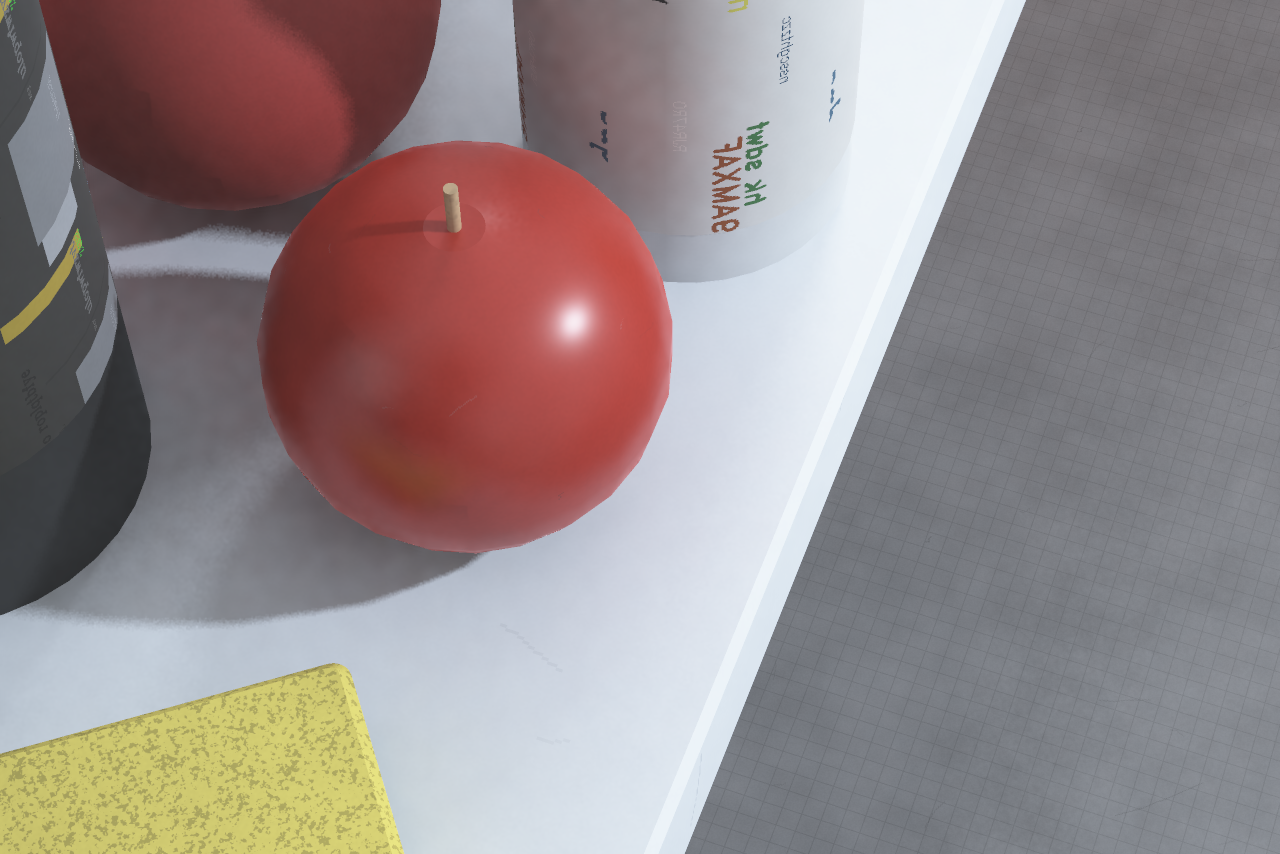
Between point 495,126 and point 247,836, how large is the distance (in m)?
0.179

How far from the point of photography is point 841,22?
1.690 feet

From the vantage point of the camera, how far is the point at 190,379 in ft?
1.779

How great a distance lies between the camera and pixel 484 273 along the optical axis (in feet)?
1.545

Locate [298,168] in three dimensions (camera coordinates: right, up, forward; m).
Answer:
(-0.065, 0.049, 0.532)

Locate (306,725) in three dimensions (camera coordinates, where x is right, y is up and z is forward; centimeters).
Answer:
(-5.6, -5.0, 47.1)

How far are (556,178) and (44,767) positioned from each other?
0.133m

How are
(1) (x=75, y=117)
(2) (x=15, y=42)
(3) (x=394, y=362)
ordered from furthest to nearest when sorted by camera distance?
(1) (x=75, y=117) → (3) (x=394, y=362) → (2) (x=15, y=42)

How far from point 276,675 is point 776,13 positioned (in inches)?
5.85

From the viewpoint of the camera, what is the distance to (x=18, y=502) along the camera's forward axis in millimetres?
490

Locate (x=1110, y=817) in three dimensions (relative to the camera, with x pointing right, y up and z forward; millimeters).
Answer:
(236, -196, 1404)

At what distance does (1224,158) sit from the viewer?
164.9 centimetres

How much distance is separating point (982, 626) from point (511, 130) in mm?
929

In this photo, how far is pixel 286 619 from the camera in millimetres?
511

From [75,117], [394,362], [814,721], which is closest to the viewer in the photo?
[394,362]

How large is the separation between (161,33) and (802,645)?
3.240 feet

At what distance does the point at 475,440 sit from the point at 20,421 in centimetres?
7.8

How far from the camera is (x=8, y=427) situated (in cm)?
47.4

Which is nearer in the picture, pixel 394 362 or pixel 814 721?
pixel 394 362

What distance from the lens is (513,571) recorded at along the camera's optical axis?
0.517 metres

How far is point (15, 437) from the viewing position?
1.565 ft
